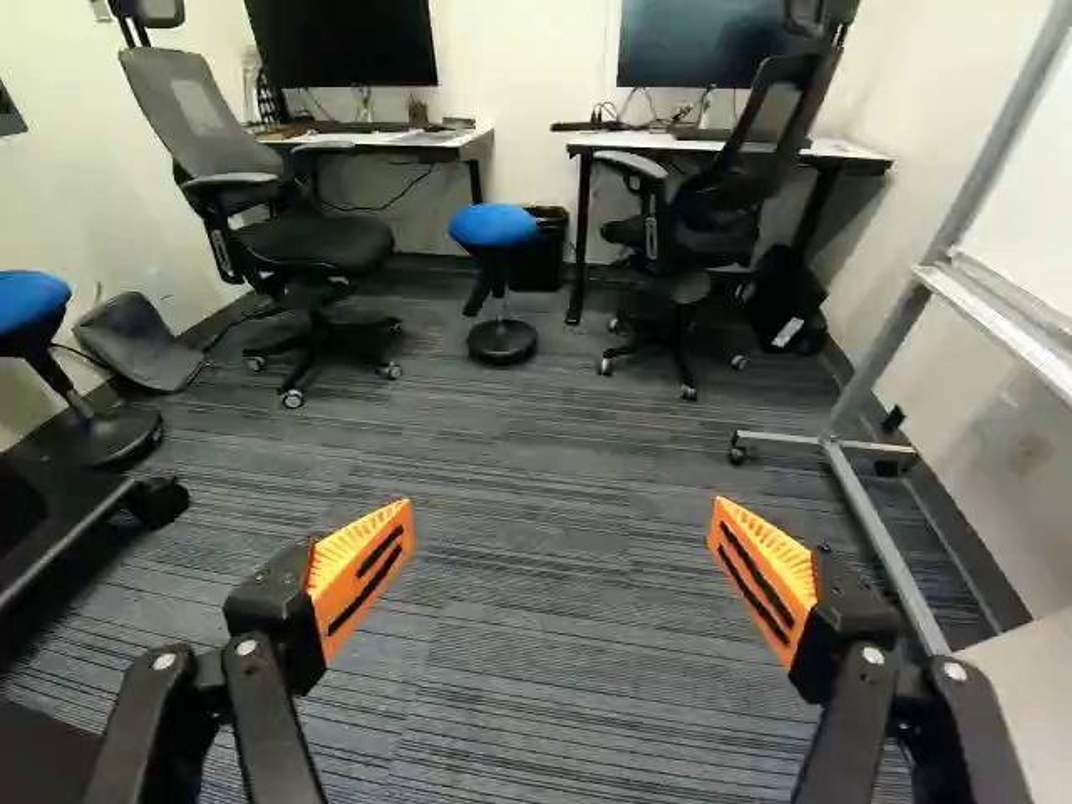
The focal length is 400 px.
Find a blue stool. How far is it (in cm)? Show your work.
Location: (489, 230)
Edges: (493, 203), (493, 362)
Size in pixels = 362 - 203 = 159 px
Real size: about 60.5 cm
Distance from the camera = focal length * real size / size in pixels = 400 * 60.5 / 159 = 152.2 cm
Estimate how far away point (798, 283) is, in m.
1.825
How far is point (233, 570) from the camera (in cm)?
103.8
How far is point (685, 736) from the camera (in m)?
0.788
